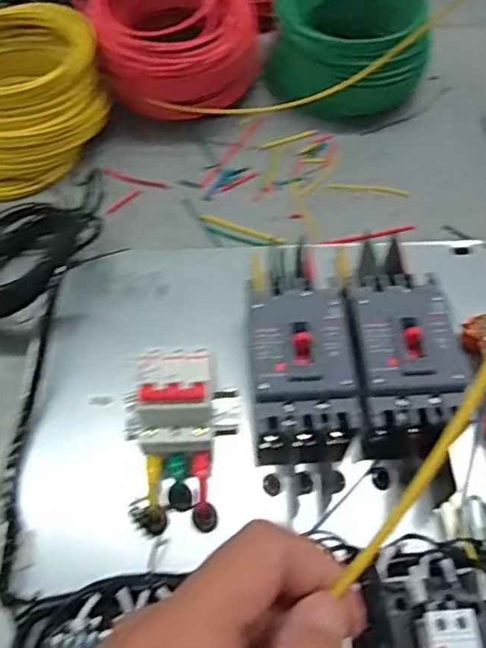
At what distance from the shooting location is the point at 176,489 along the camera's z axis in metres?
0.459

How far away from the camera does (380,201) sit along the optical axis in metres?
0.641

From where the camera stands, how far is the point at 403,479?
46.2 cm

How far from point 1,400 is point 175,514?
18.2 cm

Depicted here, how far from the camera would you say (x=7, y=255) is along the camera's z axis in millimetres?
577

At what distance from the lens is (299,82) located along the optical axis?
0.658 m

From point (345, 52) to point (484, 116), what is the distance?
20.0cm

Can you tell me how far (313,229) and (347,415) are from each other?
244mm

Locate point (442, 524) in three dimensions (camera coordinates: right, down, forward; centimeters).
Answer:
(14.9, 14.8, 45.0)

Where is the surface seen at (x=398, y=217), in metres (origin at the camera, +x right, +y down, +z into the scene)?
(0.167, -0.115, 0.631)

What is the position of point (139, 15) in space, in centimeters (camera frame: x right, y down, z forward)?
(-11.4, -34.4, 65.5)

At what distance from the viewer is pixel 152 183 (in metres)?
0.639

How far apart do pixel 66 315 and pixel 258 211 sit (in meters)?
0.221

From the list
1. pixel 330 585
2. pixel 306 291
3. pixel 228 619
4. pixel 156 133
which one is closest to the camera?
pixel 228 619

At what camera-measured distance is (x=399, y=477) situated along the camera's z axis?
1.522 feet

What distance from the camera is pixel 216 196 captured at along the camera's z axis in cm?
63.4

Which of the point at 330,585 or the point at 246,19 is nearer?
the point at 330,585

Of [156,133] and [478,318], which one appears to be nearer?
[478,318]

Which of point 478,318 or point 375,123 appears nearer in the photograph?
point 478,318

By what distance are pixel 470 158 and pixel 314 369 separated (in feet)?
1.244

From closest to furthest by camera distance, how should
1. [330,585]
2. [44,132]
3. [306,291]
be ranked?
[330,585] → [306,291] → [44,132]

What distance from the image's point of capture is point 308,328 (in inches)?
17.91

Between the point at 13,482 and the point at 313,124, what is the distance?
19.23 inches
